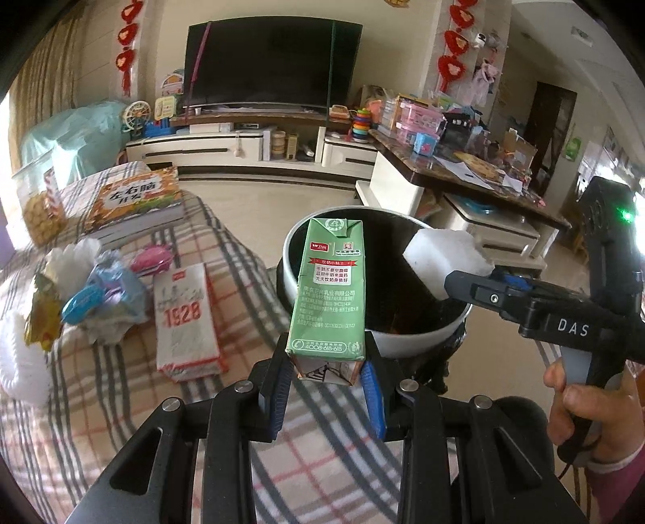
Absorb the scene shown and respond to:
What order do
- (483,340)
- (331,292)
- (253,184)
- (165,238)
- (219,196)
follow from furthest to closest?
(253,184) → (219,196) → (483,340) → (165,238) → (331,292)

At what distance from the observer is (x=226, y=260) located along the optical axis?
0.233 meters

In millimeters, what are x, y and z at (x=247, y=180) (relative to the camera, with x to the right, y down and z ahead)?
(-536, -657, 1546)

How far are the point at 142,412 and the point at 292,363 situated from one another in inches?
5.12

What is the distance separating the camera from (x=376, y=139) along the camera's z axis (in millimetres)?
1067

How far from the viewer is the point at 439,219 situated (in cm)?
108.4

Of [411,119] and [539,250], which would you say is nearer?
[411,119]

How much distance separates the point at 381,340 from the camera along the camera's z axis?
0.174 metres

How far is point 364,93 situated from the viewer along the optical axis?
56.16 inches

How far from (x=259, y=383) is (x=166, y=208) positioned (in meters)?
0.290

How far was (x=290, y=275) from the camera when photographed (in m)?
0.211

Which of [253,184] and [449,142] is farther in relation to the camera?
[253,184]

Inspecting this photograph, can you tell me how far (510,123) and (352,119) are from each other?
177.9cm

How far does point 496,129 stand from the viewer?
1565 millimetres

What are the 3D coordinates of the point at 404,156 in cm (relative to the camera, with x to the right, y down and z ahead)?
(30.4, -47.1, 86.0)

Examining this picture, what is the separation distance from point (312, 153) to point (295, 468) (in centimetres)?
175.6

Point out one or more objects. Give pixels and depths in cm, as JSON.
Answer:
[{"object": "bin", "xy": [419, 343], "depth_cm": 17.8}]

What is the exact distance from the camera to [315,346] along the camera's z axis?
0.319ft
